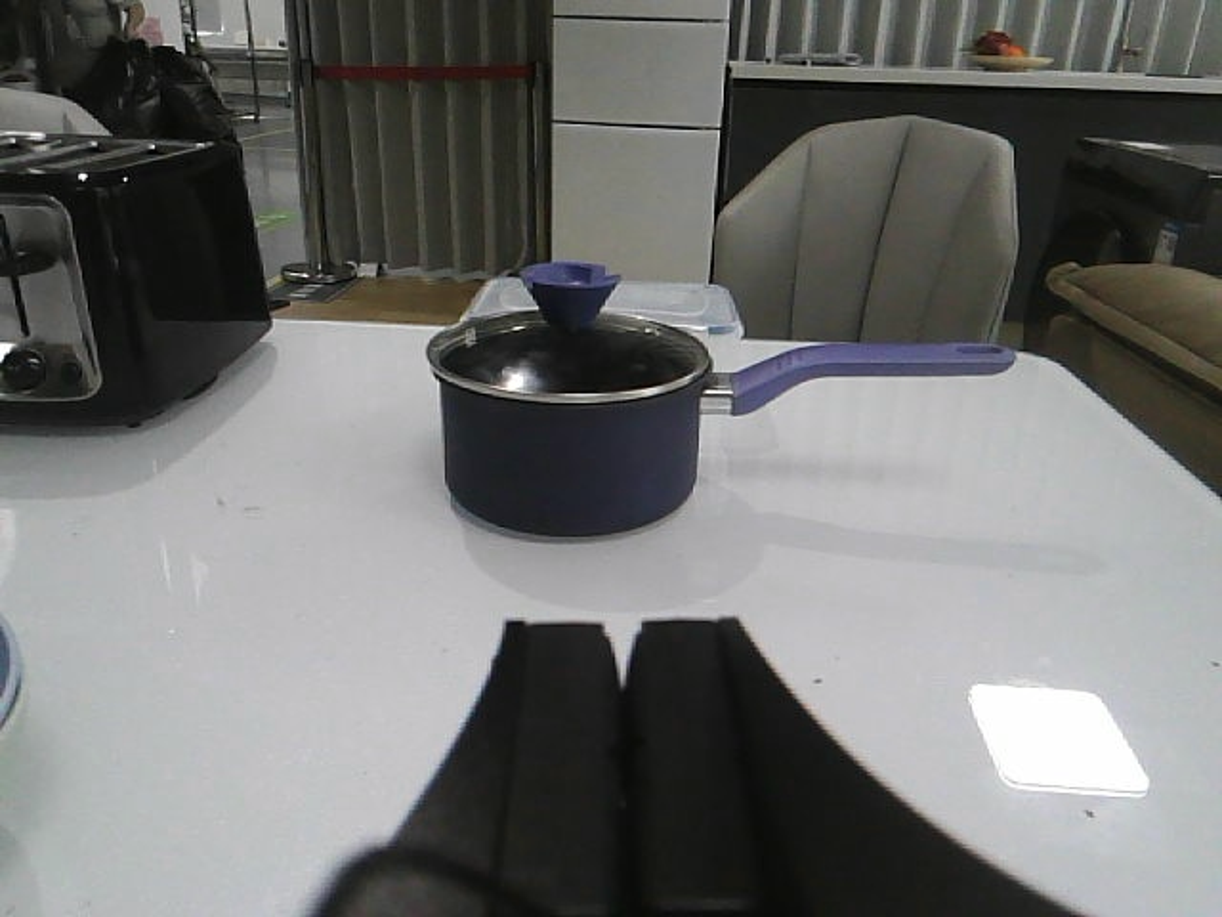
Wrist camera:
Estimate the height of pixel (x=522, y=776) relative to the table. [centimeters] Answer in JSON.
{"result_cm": 20.7}
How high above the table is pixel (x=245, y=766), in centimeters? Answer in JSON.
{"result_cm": 0.0}
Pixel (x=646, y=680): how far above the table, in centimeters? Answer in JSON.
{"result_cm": 20.3}
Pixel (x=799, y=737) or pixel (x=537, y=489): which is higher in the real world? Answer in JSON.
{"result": "pixel (x=799, y=737)"}
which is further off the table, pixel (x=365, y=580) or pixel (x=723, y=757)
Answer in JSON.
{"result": "pixel (x=723, y=757)"}
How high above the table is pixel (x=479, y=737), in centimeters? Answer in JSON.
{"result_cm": 20.6}
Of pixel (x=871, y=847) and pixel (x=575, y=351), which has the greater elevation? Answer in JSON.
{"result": "pixel (x=871, y=847)"}
